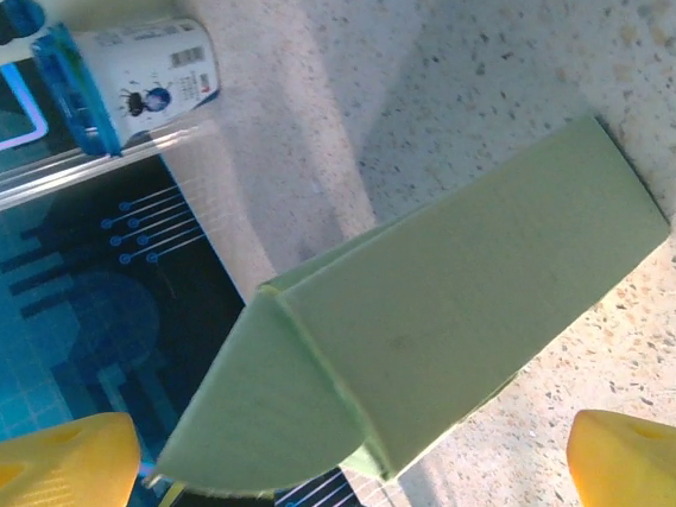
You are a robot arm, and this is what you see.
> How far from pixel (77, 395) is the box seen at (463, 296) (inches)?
about 29.9 inches
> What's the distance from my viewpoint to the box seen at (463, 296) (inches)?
about 3.8 inches
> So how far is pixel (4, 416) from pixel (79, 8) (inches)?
about 23.6 inches
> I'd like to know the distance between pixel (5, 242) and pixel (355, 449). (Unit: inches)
about 34.2 inches
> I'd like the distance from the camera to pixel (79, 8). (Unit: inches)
about 13.5 inches
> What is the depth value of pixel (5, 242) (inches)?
about 29.9 inches
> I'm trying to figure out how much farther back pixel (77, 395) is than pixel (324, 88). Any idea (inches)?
about 17.8 inches
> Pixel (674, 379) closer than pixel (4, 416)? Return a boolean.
true
